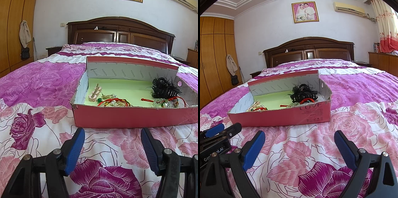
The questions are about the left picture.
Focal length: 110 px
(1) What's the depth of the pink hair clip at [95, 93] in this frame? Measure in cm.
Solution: 26.0 centimetres
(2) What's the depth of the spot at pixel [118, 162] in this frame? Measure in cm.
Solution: 12.0 centimetres
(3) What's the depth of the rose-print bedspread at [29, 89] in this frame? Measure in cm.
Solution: 28.1 centimetres
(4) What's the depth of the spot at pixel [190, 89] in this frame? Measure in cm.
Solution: 21.5 centimetres
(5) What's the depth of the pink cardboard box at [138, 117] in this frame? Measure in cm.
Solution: 15.6 centimetres
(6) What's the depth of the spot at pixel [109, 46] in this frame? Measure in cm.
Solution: 136.1 centimetres
